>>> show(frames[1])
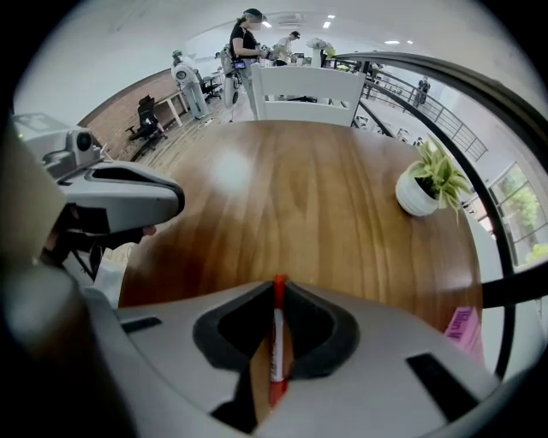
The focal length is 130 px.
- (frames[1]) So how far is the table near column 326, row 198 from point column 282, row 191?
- approx. 5.2 centimetres
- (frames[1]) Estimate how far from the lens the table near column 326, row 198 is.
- approx. 14.4 centimetres
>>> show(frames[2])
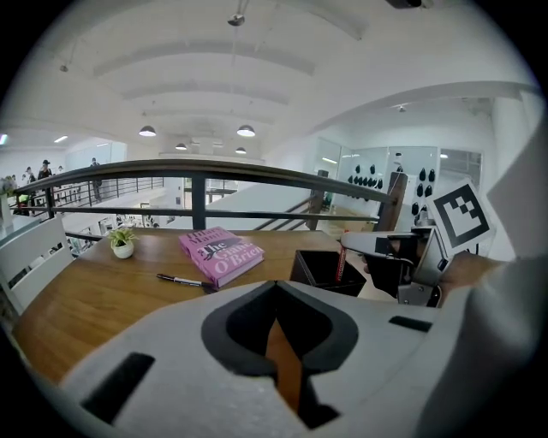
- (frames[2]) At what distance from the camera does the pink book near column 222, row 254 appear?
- approx. 31.9 centimetres
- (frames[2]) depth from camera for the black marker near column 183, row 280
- approx. 23.3 centimetres
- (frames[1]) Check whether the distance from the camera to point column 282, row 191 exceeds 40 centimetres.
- no
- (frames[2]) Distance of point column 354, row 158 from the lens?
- approx. 336.5 centimetres
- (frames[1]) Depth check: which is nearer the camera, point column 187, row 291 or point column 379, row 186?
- point column 187, row 291
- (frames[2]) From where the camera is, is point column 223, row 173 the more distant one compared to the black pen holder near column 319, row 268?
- yes
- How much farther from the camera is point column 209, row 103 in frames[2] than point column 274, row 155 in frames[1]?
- 280.4 centimetres
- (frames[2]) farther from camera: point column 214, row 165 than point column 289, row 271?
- yes
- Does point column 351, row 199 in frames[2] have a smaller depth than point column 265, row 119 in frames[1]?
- no
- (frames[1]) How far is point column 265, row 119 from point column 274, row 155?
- approx. 38.1 centimetres
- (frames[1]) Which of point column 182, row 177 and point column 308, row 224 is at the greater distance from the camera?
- point column 182, row 177
